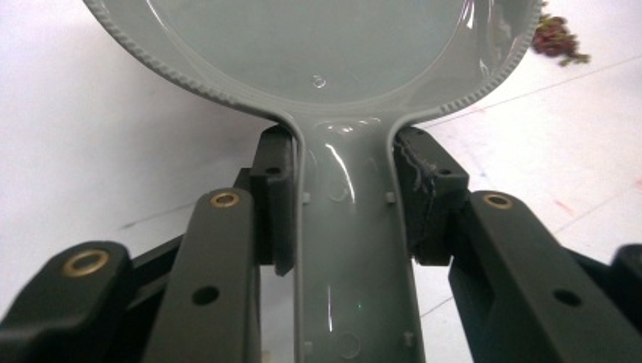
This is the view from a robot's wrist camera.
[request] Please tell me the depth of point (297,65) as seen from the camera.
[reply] 12.5 centimetres
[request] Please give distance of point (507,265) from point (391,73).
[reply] 9.2 centimetres
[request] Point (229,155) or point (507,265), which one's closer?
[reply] point (507,265)
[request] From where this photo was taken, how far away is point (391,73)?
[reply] 13.0 centimetres
